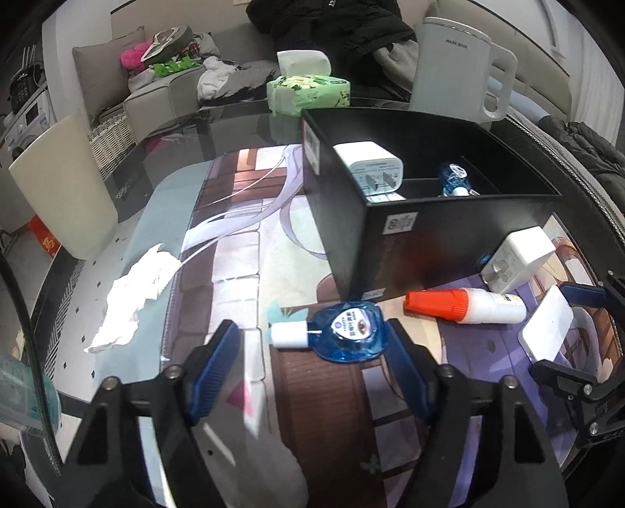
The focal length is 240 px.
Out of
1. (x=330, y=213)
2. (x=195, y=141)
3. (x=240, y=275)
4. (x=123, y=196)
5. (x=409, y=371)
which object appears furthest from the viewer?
(x=195, y=141)

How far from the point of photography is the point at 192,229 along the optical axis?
175 mm

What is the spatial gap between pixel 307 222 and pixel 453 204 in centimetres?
11.2

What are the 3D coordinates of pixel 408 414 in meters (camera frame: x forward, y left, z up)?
(0.094, -0.049, -0.077)

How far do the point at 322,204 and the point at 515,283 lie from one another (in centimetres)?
14.3

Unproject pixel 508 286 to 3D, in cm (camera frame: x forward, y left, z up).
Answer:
(11.7, -13.0, -1.8)

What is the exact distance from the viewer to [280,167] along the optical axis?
22.9 cm

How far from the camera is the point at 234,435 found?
8.9cm

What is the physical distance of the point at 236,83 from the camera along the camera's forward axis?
0.746 metres

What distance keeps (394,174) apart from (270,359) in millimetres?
142

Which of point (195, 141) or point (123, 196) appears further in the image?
point (195, 141)

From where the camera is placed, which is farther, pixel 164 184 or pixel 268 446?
pixel 164 184

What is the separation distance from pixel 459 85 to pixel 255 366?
0.482 m

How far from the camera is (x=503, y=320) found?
0.353 feet

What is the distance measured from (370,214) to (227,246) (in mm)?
116

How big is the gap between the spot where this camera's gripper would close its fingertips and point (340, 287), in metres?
0.026

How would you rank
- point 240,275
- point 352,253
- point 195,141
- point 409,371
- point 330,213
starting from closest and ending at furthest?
1. point 409,371
2. point 352,253
3. point 330,213
4. point 240,275
5. point 195,141

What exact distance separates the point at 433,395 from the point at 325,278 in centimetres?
9.6

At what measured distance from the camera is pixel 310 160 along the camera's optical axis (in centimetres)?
15.1

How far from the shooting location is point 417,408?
6.4cm

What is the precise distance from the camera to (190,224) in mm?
178

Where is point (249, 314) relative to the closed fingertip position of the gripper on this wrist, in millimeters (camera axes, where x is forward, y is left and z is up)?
(0, 35, 4)

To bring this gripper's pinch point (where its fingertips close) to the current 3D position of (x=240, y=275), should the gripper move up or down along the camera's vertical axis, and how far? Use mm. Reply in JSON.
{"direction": "up", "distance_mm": 25}

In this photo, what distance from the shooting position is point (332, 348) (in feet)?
0.357

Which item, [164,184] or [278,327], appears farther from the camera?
[164,184]

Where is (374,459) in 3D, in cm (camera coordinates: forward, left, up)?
(8.1, -3.0, -9.4)

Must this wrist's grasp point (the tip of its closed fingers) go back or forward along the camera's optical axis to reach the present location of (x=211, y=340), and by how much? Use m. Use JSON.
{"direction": "back", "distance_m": 0.036}
